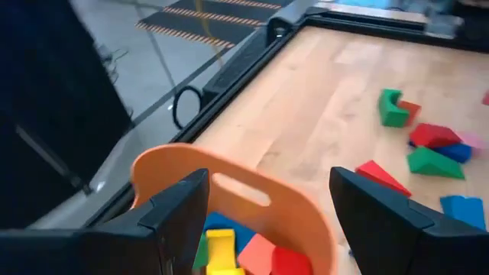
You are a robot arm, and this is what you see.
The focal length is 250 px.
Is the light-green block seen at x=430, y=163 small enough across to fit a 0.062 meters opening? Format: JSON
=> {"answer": true}
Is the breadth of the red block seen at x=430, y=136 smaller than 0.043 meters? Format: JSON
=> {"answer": true}
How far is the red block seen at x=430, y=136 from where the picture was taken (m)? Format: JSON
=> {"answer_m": 0.331}
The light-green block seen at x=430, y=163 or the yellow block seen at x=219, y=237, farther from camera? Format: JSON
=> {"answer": "light-green block"}
